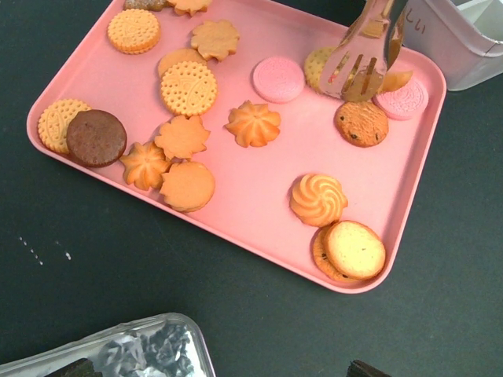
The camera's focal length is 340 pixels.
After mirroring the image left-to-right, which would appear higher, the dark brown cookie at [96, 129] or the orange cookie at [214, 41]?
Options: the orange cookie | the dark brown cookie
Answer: the orange cookie
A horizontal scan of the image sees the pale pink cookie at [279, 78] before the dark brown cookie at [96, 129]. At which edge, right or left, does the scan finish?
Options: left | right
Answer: left
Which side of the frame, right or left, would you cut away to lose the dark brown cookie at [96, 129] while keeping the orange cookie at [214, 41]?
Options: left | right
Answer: left
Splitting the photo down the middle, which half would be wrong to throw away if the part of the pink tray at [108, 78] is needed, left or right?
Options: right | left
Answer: left
